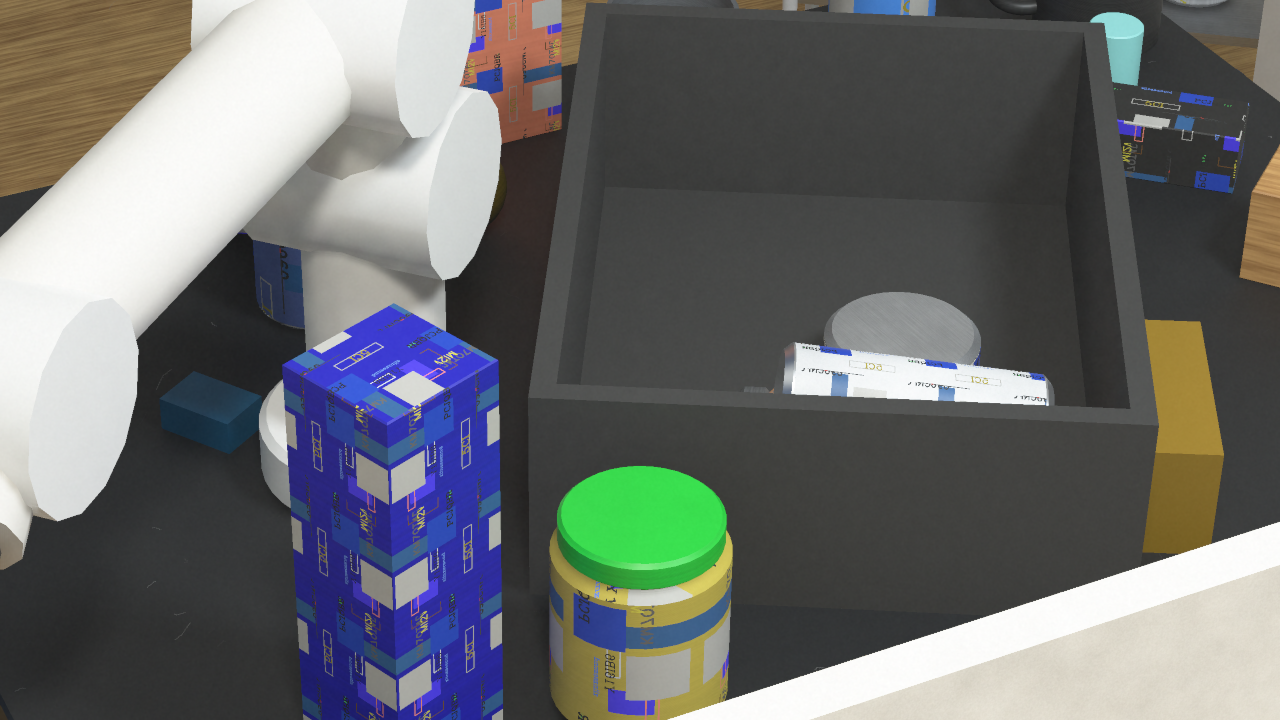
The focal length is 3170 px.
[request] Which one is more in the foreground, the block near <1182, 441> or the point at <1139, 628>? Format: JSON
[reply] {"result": "point at <1139, 628>"}
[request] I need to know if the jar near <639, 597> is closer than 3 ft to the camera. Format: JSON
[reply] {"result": false}
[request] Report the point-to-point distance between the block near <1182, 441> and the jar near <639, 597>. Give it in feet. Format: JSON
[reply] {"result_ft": 1.0}
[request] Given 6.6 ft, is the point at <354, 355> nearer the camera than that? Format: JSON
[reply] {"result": true}
